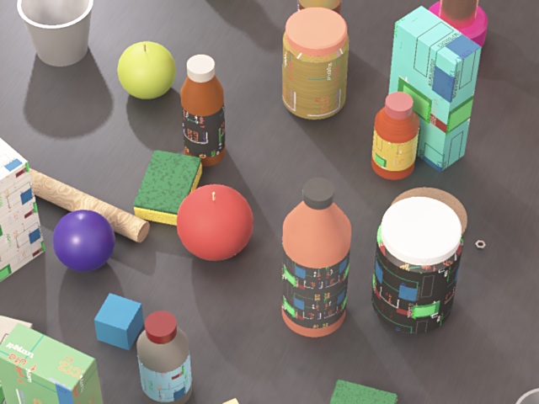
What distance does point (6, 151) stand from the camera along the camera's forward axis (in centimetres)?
141.6

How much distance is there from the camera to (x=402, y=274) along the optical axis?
4.501ft

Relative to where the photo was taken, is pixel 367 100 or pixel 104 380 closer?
pixel 104 380

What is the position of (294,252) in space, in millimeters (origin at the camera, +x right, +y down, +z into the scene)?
(24, 50, 1352)

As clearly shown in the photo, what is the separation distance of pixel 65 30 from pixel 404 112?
42.6 centimetres

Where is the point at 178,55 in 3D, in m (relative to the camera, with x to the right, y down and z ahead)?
(-0.112, -0.183, 1.720)

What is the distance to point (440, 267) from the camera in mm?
1364

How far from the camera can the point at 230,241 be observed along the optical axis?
4.806 feet

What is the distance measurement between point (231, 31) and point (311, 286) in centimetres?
48.4

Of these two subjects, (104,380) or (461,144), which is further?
(461,144)

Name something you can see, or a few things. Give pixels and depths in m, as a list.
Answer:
- bottle [395,137]: 1.534 m
- ball [83,240]: 1.453 m

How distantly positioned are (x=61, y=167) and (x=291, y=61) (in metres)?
0.292

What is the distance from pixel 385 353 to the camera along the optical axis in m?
1.432

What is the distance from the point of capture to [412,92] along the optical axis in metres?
1.550

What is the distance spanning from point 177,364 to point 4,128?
45.1 cm

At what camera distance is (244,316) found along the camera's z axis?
1.463m

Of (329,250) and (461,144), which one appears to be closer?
(329,250)

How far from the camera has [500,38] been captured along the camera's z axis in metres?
1.741
